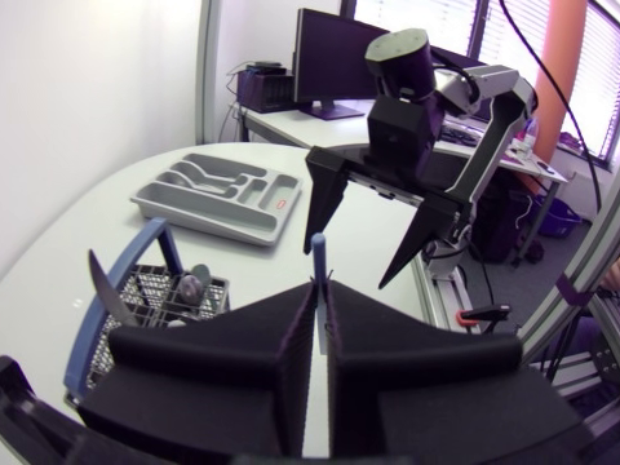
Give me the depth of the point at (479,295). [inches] 60.6 in
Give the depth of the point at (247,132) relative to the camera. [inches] 61.5 in
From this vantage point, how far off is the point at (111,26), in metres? 0.557 m
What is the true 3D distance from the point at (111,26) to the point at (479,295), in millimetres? 2148 mm
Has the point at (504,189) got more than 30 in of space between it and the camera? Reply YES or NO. YES
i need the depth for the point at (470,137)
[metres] 1.555 m
